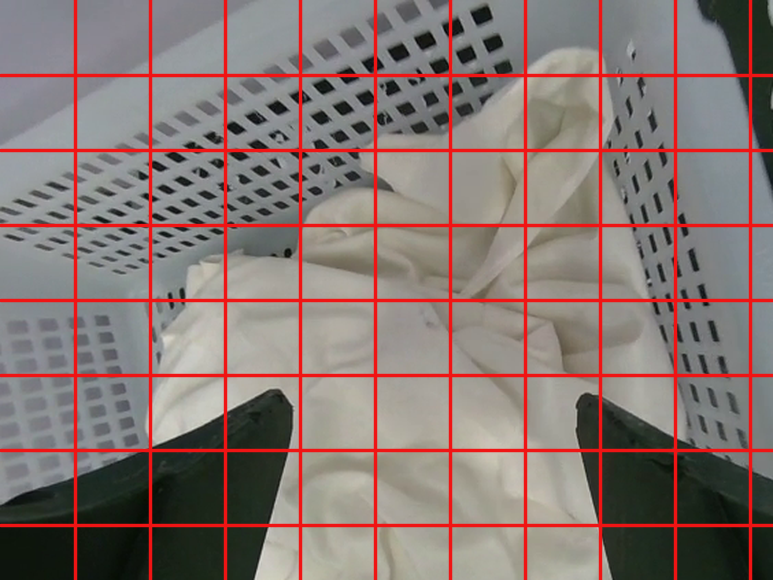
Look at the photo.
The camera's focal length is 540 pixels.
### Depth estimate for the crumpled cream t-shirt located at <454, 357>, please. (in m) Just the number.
0.207

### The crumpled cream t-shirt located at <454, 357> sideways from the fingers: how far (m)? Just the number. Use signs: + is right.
0.007

